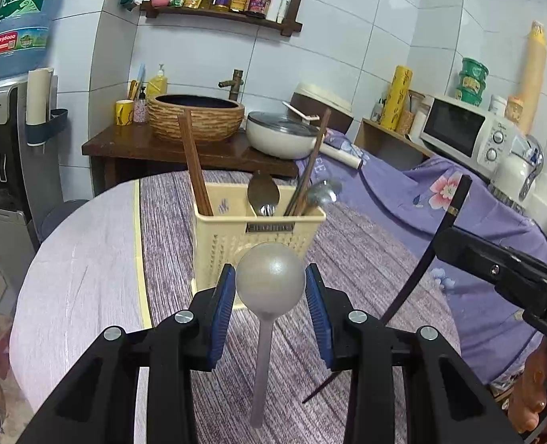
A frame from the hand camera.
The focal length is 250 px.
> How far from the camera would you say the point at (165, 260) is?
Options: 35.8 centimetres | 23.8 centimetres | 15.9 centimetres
35.8 centimetres
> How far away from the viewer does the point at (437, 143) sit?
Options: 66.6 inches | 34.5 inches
34.5 inches
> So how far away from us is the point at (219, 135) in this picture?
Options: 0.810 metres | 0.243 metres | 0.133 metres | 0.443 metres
0.810 metres
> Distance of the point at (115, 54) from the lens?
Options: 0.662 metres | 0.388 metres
0.662 metres
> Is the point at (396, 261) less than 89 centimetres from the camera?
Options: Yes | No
Yes
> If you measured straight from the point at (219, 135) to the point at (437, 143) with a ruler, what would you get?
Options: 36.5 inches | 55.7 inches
36.5 inches
